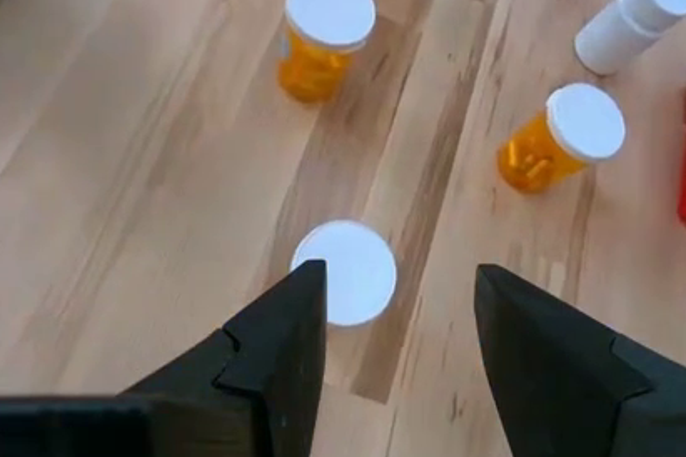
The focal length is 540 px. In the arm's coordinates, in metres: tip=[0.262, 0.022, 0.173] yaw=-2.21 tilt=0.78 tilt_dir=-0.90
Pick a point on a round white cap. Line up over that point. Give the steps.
Round white cap: at (343, 242)
Where the gripper would land: (288, 373)
Offset right in the picture ≈ 0.011 m
Offset up in the picture ≈ 0.048 m
Picture right, in the arm's axes = (cos(yaw), sin(yaw)) = (cos(-2.21), sin(-2.21)) = (-0.597, -0.803)
Picture up, in the arm's axes = (-sin(yaw), cos(yaw)) = (0.803, -0.597)
Move = offset right × picture right + offset up × picture up = 0.011 × (-0.597, -0.803) + 0.048 × (0.803, -0.597) = (0.032, -0.037) m
Target = tip + move = (0.262, 0.022) + (0.032, -0.037) = (0.294, -0.015) m
Distance to move = √(0.032² + (-0.037)²) = 0.049 m
Lined up already (within 0.02 m)? 0.049 ≥ 0.02, so no
